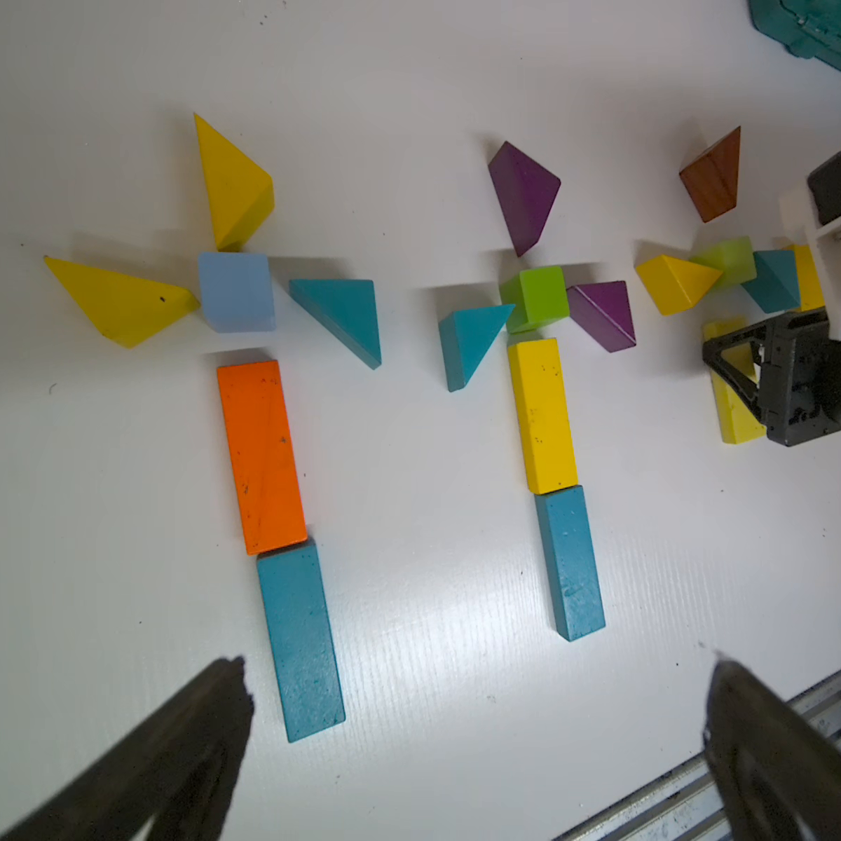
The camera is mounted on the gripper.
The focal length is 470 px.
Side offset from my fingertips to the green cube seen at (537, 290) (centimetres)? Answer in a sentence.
The side-to-side move that centers the gripper on the green cube seen at (537, 290) is 3.6 cm right.
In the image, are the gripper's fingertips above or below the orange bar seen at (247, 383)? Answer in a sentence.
In the image, the gripper's fingertips are below the orange bar seen at (247, 383).
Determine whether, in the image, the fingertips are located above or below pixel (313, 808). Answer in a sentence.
The fingertips appear above pixel (313, 808) in the image.
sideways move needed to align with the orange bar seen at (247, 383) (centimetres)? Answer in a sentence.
The arm's lateral step to align the jaws with the orange bar seen at (247, 383) is 11.5 cm left.
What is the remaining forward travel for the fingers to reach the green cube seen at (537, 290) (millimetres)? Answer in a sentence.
Looking down the gripper's axis, the fingertips are behind the green cube seen at (537, 290) by 219 mm.
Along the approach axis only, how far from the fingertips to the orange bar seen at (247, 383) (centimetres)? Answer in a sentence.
In the pointing direction, the distance still to close between the jaws and the orange bar seen at (247, 383) is 15.5 cm.
